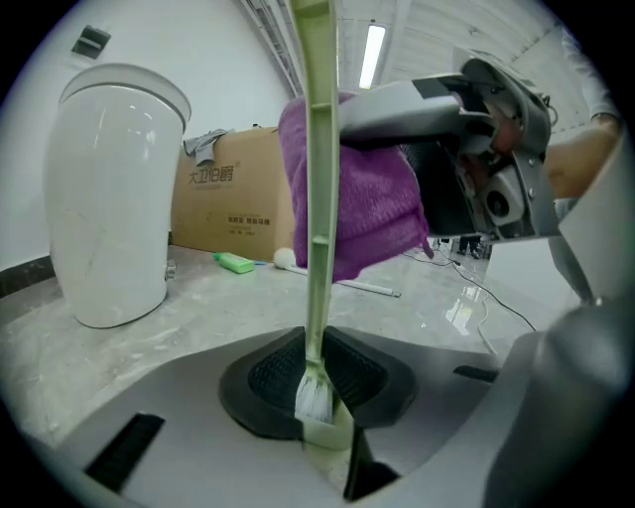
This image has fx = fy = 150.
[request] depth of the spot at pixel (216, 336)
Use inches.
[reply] 8.8 inches.
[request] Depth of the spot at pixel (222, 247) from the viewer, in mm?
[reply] Roughly 696 millimeters from the viewpoint.
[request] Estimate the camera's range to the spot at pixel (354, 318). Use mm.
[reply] 331 millimeters.
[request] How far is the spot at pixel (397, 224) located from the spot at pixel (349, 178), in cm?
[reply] approx 3.3 centimeters
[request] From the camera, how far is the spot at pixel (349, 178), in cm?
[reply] I'd estimate 6.9 centimeters.
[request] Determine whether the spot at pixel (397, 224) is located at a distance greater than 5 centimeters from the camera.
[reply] Yes.
